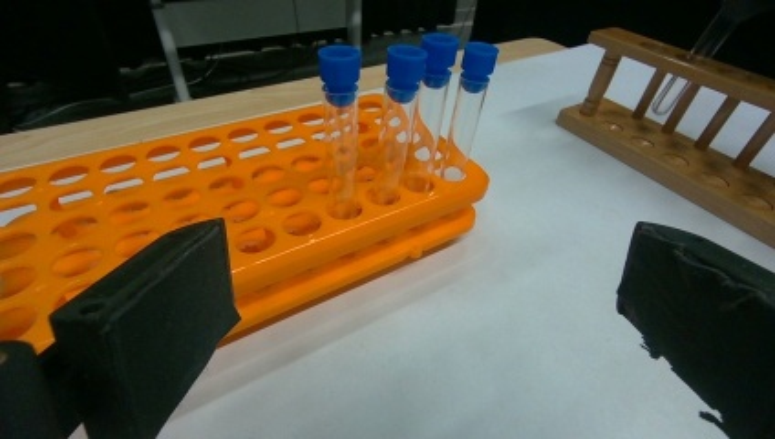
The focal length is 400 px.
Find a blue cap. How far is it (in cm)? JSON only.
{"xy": [408, 57], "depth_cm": 15.7}
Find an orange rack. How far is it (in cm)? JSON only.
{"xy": [90, 205], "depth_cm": 18.7}
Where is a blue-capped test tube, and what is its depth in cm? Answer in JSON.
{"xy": [337, 57], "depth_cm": 15.1}
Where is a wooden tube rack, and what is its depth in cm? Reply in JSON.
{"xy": [711, 178], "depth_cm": 30.3}
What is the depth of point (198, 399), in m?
0.171
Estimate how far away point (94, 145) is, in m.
0.339
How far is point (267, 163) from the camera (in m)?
0.222
